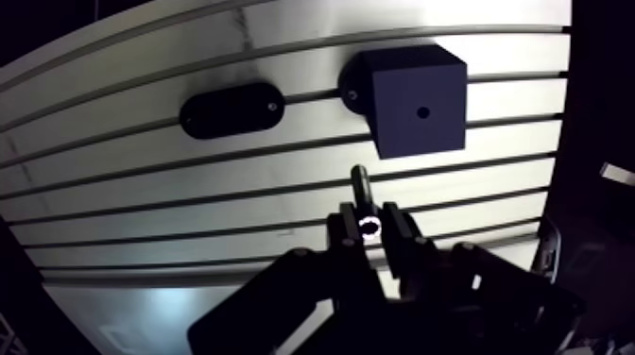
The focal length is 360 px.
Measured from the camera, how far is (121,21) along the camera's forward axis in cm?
29.1

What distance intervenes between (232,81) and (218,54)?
3.0cm

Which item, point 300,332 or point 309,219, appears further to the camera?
point 300,332

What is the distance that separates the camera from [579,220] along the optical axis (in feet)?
5.41

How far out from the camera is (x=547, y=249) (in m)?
0.42

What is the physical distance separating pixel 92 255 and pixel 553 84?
638mm

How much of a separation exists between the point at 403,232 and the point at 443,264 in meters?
0.03

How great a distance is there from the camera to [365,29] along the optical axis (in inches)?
11.71

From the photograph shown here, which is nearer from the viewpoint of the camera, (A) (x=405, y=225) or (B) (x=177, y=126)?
(A) (x=405, y=225)

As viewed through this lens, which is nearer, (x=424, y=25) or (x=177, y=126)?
(x=424, y=25)

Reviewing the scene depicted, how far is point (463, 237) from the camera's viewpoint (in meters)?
0.43

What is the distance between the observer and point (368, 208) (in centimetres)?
17.2

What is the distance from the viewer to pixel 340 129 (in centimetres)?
35.2

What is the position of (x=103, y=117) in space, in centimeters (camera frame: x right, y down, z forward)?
(-21.7, -6.9, 34.6)

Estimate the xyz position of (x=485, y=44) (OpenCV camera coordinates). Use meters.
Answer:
(0.173, -0.130, 0.296)

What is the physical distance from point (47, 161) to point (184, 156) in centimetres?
19.9

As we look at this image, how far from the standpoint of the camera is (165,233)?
1.419 feet

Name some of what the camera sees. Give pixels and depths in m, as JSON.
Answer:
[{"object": "black oval holder", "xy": [231, 109], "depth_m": 0.326}, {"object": "dark blue block", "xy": [416, 94], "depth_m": 0.257}]
